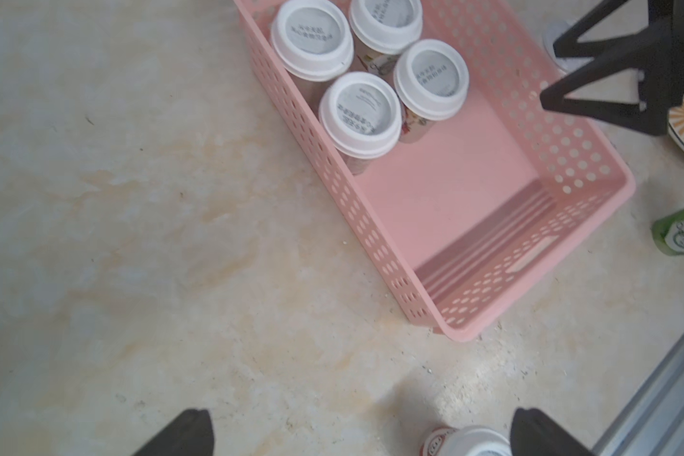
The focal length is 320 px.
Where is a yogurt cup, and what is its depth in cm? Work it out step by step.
Pixel: (358, 108)
Edges: (339, 78), (386, 153)
Size in pixels = sqrt((386 - 339)^2 + (153 - 78)^2) = 89 px
Actual size ≈ 7.1 cm
Depth = focal length * actual size / size in pixels = 320 * 7.1 / 89 = 25.5 cm
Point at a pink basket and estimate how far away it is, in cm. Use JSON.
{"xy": [477, 204], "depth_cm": 35.8}
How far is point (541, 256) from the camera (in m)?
0.272
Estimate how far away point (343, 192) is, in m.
0.293
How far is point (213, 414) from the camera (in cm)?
26.3
